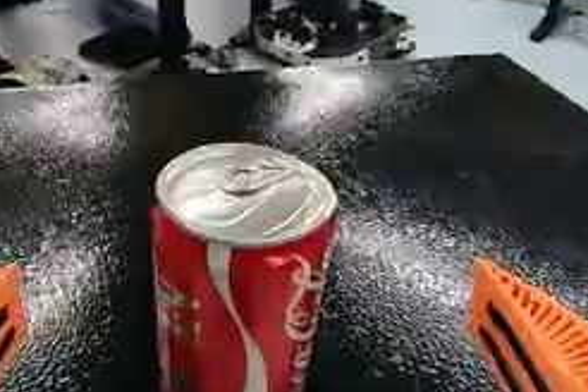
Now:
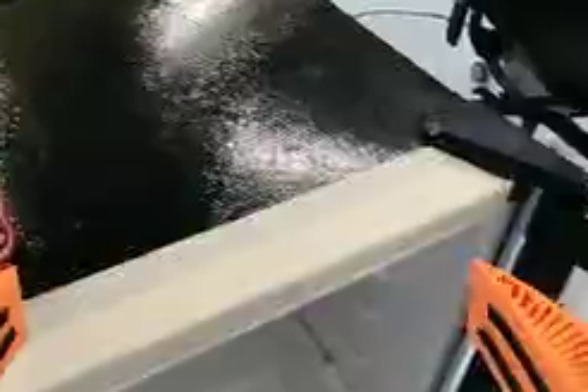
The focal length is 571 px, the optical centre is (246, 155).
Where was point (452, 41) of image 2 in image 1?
out of view
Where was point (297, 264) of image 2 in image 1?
out of view
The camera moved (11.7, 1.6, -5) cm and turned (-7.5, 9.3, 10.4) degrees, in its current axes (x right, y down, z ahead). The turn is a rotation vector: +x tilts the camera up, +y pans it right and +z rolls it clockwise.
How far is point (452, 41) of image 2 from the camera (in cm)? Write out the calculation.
Match in image 1: out of view, so can't triangulate
Estimated depth ≈ 143.0 cm
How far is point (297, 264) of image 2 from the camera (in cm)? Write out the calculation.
Match in image 1: out of view, so can't triangulate
Estimated depth ≈ 28.8 cm
